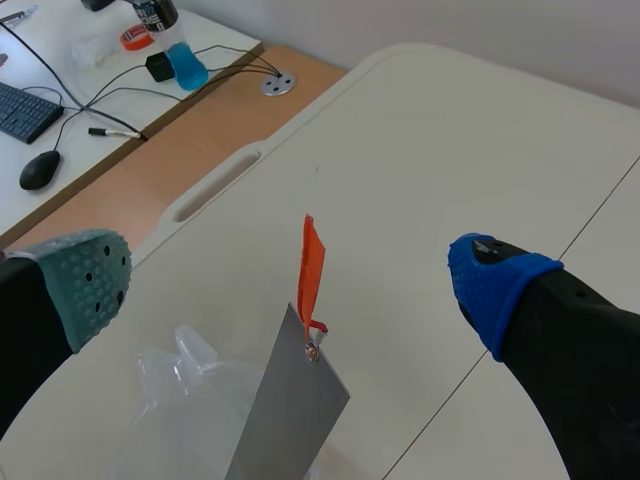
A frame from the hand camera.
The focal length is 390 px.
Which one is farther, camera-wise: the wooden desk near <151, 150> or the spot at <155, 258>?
wooden desk near <151, 150>
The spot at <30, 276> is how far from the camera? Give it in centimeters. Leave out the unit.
8
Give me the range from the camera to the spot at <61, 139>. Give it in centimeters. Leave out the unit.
84
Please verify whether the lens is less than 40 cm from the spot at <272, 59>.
No
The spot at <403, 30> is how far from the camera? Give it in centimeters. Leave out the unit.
60
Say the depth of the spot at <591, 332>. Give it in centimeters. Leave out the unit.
7
